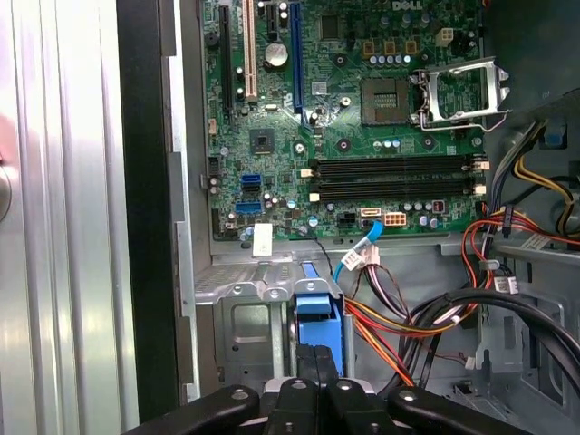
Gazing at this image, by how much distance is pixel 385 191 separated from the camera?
312 mm

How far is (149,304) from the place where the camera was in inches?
6.34

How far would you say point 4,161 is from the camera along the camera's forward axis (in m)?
0.331

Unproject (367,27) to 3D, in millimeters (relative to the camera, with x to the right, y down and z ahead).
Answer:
(69, -173, 316)

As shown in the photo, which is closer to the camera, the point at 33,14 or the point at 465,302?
the point at 465,302

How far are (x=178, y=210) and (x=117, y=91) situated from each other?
229mm

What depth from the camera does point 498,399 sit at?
0.314m

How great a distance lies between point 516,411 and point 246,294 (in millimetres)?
266

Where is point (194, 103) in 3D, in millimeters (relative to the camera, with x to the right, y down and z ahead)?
(-78, -96, 290)

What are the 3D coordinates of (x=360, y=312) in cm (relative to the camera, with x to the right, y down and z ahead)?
(5.5, 7.1, 28.1)

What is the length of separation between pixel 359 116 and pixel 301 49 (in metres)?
0.077

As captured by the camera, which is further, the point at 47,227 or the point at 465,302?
the point at 47,227

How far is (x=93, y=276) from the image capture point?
0.336 meters

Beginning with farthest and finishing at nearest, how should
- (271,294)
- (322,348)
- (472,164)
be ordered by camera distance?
(472,164) > (271,294) > (322,348)

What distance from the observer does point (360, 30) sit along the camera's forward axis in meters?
0.316

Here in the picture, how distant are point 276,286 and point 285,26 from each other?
24.3 centimetres

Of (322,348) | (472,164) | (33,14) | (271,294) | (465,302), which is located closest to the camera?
(322,348)

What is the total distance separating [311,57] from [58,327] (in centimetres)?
34.4

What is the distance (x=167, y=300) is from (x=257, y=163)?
0.591 ft

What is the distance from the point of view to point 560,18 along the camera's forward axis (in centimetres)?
23.5

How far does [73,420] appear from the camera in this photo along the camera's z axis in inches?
13.33

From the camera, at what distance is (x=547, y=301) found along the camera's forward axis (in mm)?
246

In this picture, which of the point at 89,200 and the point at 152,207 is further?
the point at 89,200
